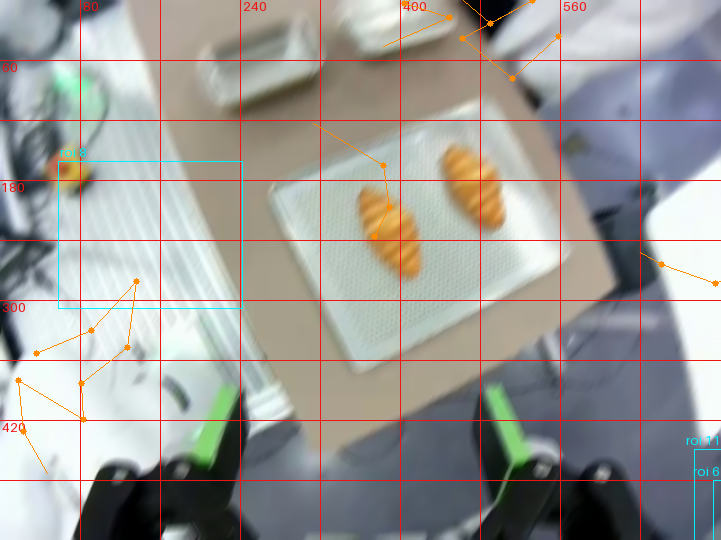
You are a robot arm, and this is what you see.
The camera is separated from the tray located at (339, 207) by 23.9 inches.
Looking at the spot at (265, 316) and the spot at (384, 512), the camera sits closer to the spot at (265, 316).
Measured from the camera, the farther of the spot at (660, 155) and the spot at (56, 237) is the spot at (660, 155).
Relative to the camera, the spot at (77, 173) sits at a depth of 25.6 inches.
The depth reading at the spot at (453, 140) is 25.1 inches.
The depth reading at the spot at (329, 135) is 24.3 inches.
